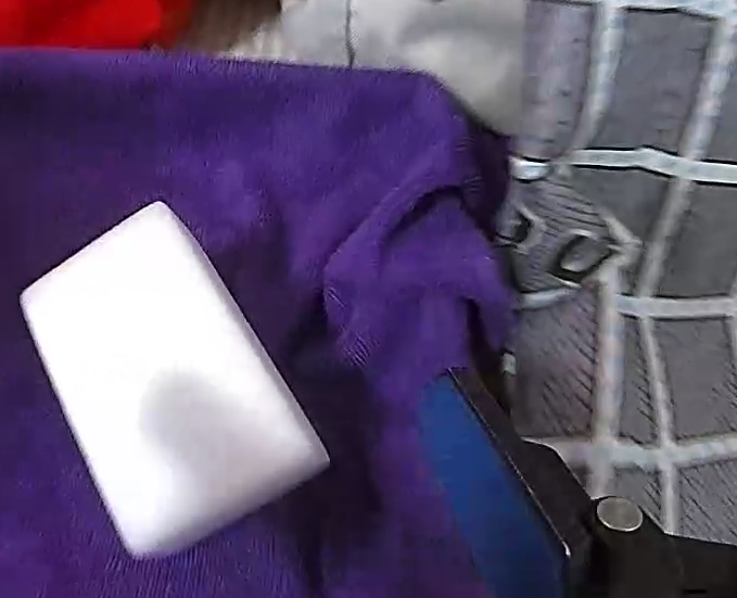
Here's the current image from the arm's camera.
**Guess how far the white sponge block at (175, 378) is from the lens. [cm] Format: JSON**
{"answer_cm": 15.2}

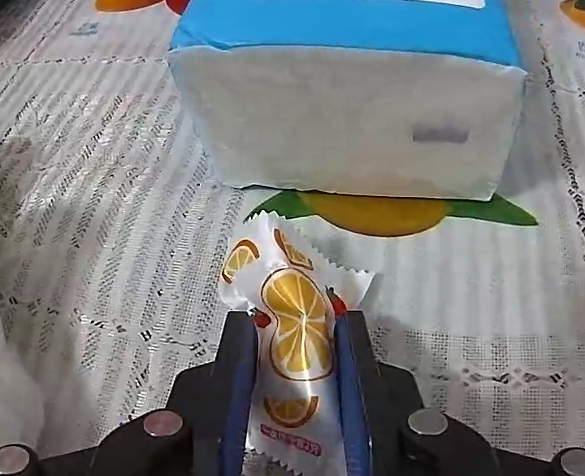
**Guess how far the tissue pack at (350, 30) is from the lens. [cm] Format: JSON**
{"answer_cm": 11.0}

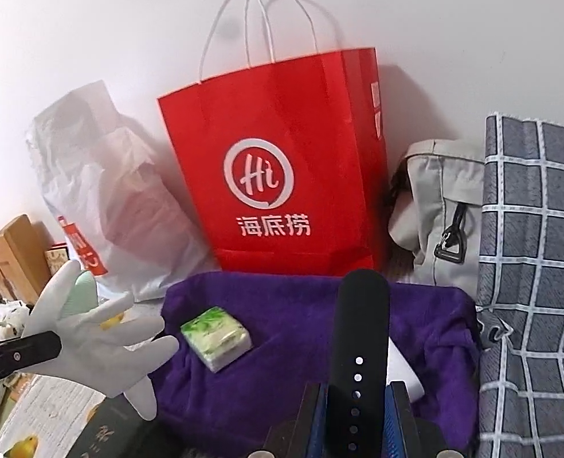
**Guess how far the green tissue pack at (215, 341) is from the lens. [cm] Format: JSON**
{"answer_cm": 35.9}

